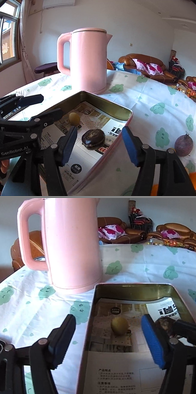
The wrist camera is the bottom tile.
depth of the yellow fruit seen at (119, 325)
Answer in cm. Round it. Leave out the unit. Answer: 17
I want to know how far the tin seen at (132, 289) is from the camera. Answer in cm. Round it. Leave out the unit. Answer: 23
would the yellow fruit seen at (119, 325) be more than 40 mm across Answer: no
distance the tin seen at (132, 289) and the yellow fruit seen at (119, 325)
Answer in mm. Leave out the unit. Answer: 86
